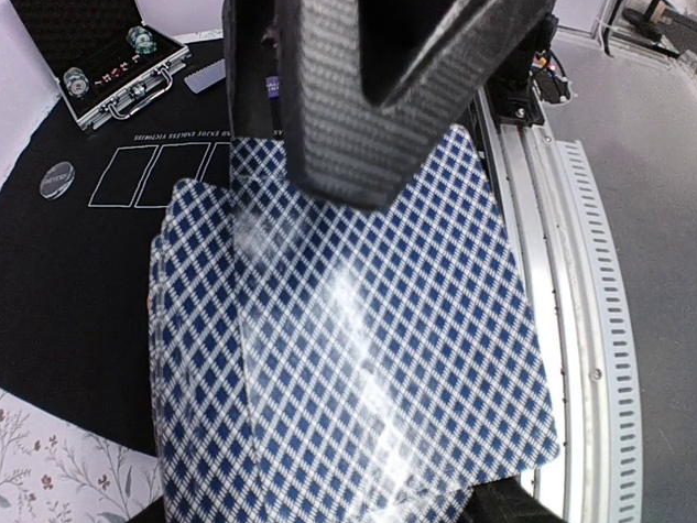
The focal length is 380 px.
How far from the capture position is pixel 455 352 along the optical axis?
69mm

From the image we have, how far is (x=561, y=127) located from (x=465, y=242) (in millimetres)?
447

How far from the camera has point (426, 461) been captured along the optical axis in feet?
0.207

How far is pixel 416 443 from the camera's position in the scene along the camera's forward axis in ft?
0.209

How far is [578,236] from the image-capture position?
33.6cm

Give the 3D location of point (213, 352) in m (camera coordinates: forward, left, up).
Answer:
(0.060, 0.023, -0.016)

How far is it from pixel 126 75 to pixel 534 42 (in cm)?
59.8

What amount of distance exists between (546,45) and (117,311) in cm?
54.9

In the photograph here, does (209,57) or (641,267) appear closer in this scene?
(641,267)

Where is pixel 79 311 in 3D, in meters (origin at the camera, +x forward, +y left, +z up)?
(0.320, 0.279, -0.052)

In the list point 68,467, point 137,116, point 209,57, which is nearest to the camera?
point 68,467

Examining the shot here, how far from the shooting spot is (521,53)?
38.2cm

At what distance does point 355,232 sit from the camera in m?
0.076

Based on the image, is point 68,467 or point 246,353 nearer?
point 246,353

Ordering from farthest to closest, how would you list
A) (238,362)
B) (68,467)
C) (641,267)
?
(641,267)
(68,467)
(238,362)

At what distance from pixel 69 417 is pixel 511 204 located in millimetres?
489

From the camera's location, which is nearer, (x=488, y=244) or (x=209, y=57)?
(x=488, y=244)

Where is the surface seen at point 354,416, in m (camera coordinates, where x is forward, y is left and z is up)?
(0.064, -0.001, -0.028)

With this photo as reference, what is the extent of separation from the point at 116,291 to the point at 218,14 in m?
0.528

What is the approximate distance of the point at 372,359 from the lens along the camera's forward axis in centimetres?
6.8

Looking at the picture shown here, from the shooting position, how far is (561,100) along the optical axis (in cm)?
43.1

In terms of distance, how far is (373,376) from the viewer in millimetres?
67

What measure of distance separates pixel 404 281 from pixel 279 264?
0.025m
